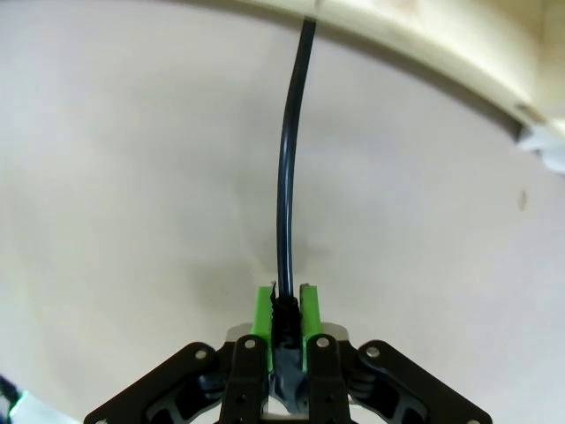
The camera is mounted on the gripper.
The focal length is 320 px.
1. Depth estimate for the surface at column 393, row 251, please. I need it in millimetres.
205 mm.
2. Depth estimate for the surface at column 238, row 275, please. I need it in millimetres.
208 mm.
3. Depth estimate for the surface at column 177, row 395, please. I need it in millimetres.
84 mm.
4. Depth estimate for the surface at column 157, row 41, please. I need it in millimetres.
173 mm.
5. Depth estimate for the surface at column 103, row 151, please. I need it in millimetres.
189 mm.
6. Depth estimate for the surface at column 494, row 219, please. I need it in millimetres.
201 mm.
